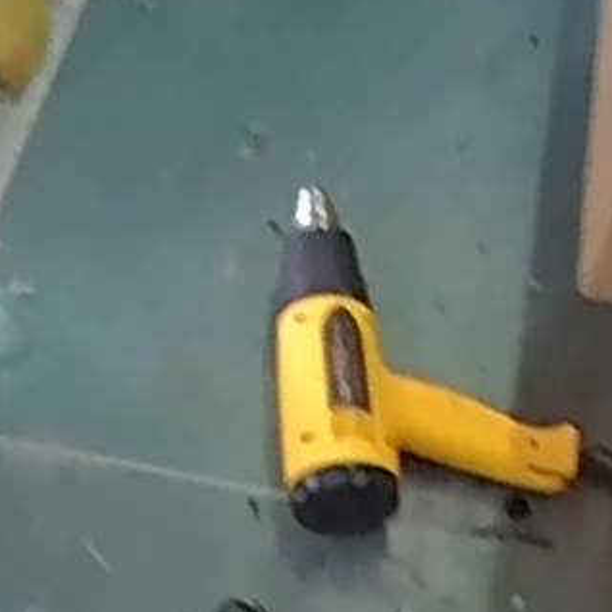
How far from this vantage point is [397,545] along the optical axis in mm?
925

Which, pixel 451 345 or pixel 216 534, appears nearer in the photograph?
pixel 216 534

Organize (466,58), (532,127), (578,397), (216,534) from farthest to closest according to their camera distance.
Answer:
(466,58) → (532,127) → (578,397) → (216,534)

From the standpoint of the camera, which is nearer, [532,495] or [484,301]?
[532,495]

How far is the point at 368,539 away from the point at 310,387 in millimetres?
110

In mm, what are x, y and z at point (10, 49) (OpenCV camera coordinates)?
(-179, -156, 815)

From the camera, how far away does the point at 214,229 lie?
1.075m

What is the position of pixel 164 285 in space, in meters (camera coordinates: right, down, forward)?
(-0.113, -0.016, 1.080)

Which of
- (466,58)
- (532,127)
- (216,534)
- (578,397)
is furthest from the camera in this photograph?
(466,58)

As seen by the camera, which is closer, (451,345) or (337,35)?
(451,345)

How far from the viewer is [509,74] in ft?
4.153

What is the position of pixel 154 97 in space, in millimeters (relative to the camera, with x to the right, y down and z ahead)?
(-130, -180, 1166)

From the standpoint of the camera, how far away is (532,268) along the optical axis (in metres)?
1.060

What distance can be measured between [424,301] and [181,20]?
36.8 centimetres

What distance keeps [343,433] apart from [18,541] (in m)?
0.224

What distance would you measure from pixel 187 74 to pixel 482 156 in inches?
10.53

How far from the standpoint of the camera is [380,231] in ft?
3.645

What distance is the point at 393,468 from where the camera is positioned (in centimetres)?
90.5

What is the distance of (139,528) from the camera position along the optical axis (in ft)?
2.957

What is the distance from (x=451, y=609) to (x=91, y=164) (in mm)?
450

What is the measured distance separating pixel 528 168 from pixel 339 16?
0.967 ft

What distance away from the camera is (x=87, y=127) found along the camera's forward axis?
110.7 centimetres

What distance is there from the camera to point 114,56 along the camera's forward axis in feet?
3.827
